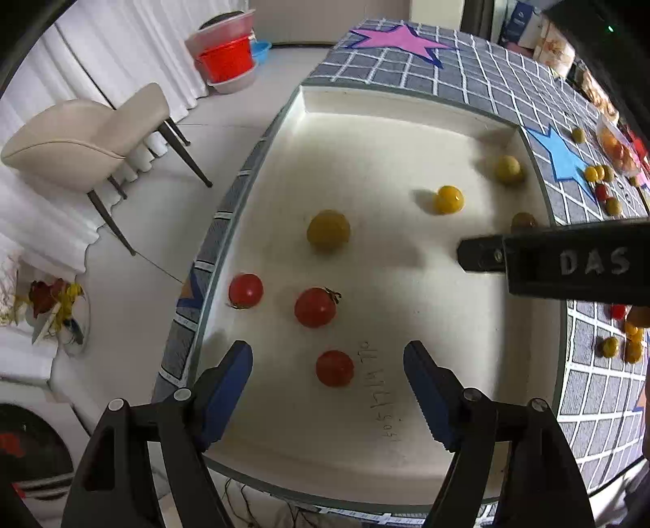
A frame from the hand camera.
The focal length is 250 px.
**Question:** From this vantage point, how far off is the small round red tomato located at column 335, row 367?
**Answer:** 11.9cm

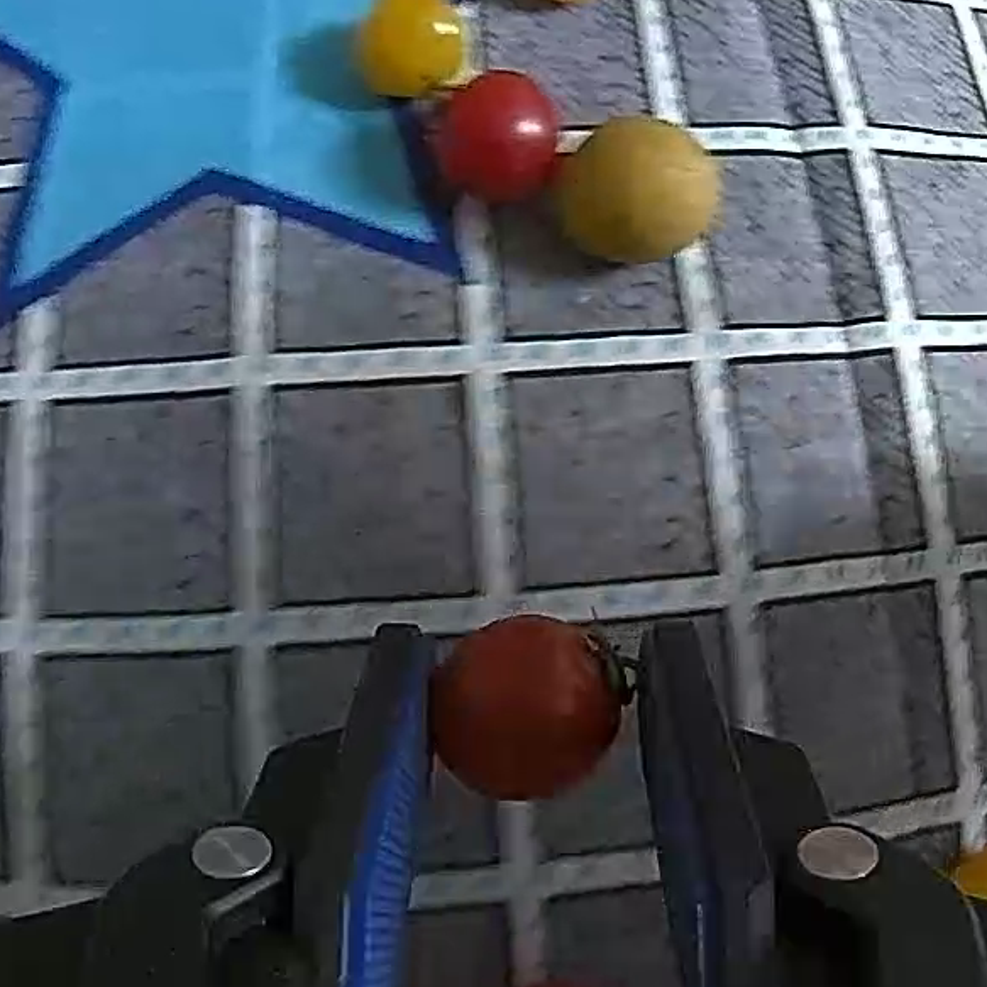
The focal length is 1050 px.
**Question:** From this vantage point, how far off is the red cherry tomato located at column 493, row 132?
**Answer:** 17.3cm

